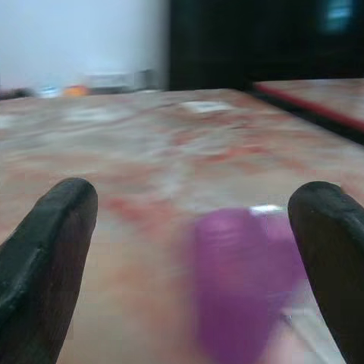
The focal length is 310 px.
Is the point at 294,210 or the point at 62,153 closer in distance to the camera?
the point at 294,210

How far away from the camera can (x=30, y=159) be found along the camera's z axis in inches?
18.37

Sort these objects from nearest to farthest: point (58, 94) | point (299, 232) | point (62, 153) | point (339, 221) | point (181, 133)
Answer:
point (339, 221), point (299, 232), point (62, 153), point (181, 133), point (58, 94)

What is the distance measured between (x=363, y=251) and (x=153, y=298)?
0.651 feet

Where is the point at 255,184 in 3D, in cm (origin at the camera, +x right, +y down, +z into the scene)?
(9.7, 0.3, 41.0)

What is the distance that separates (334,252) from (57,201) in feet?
0.236

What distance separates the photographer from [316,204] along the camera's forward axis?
0.287 ft

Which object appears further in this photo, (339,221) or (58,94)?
(58,94)

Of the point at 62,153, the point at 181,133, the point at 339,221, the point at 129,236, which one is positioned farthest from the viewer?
the point at 181,133

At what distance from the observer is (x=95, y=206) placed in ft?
0.331

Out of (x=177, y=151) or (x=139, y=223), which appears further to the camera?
(x=177, y=151)

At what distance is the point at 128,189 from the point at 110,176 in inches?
1.85

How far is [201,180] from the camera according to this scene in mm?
416

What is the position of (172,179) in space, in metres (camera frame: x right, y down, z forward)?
(-0.015, -0.004, 0.416)

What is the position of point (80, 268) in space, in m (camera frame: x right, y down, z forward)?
(-0.029, 0.025, 0.087)

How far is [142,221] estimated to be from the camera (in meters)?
0.328

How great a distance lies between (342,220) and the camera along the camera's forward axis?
2.95 inches

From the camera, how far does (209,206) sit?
14.13 inches

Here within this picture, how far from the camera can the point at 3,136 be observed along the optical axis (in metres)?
0.555

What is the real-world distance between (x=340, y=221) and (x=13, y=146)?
0.547 metres

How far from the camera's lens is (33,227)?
0.068 m

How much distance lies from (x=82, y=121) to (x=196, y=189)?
372 millimetres

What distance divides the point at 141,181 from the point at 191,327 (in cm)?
22.6
